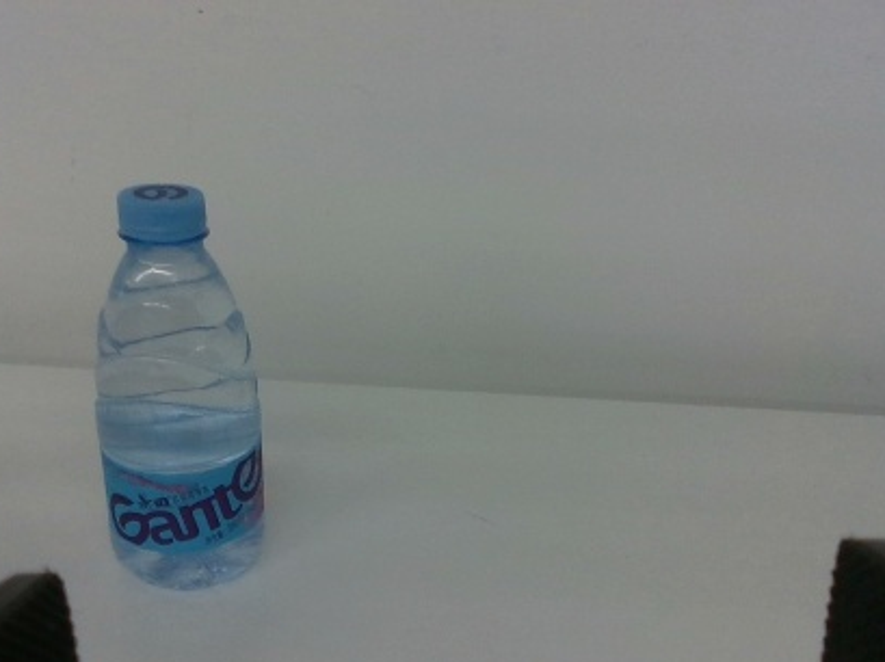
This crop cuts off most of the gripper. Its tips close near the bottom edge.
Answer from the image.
If I'm looking through this camera, how far away is the blue label (centimeters)?
Answer: The blue label sits about 40.8 centimeters away.
what sideways move puts the gripper in line with the blue label (centimeters)?
Answer: Looks like 10.3 centimeters to the left.
hmm, the bottle at (180, 429)... left of my hand or right?
Answer: The answer is left.
20 centimeters forward along the gripper axis — would that still leave it short of the bottle at (180, 429)?
Answer: Yes.
